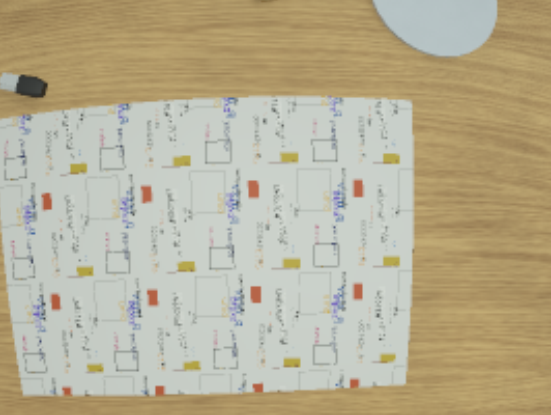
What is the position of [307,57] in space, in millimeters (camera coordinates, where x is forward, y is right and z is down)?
(349, 23, -105)

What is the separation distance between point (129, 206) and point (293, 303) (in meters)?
0.133

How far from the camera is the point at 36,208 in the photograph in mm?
336

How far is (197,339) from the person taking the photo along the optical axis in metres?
0.350

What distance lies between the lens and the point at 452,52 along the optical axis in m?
0.354

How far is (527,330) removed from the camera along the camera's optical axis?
37.3cm

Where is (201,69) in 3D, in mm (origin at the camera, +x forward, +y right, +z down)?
(343, -49, -96)

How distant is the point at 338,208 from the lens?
0.355 metres

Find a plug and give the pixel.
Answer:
[23,86]

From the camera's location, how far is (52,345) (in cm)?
34.0

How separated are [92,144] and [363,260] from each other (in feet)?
0.675

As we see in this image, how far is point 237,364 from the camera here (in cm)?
35.3

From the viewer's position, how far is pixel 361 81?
1.157 feet
